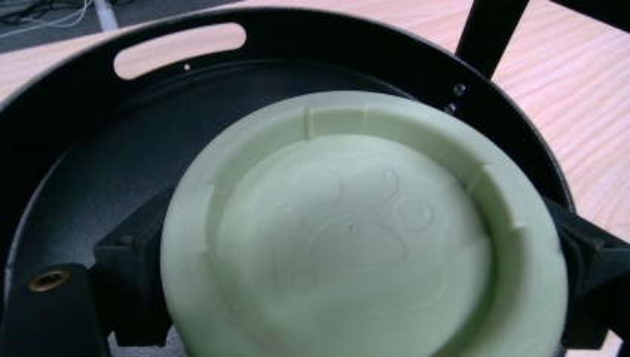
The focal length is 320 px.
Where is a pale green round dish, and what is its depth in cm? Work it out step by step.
Location: (360, 238)
Opposite edges: (165, 224), (551, 224)
Apparent size = 551 - 165 = 386 px
Physical size ~ 8.1 cm
Depth = focal length * physical size / apparent size = 320 * 8.1 / 386 = 6.7 cm
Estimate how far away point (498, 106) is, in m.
0.170
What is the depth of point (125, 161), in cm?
18.0
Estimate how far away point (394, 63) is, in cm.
21.6
